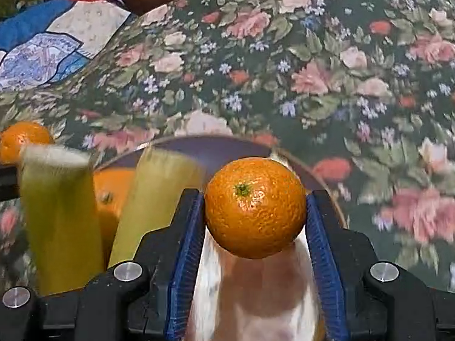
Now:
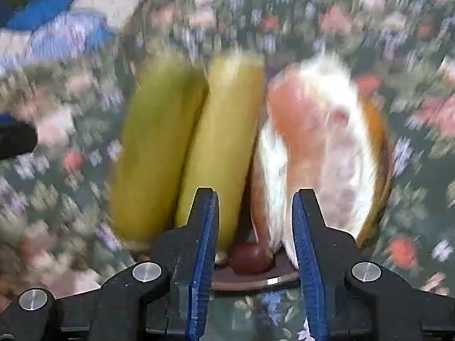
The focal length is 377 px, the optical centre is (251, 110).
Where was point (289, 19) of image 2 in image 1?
[261, 74]
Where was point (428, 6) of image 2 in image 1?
[413, 71]
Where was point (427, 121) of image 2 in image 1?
[398, 219]
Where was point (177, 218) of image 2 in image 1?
hidden
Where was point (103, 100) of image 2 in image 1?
hidden
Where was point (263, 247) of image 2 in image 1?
out of view
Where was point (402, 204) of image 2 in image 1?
hidden
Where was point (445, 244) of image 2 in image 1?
out of view
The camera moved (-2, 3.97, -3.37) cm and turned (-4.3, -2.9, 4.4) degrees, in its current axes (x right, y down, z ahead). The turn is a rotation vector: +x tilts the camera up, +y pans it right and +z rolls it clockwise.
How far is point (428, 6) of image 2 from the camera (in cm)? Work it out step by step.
Same point in image 1: (413, 71)
Lens distortion: too large to triangulate
Estimated depth ≈ 42.4 cm
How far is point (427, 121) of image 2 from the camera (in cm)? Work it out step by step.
Same point in image 1: (398, 219)
Lens distortion: too large to triangulate
Estimated depth ≈ 25.8 cm
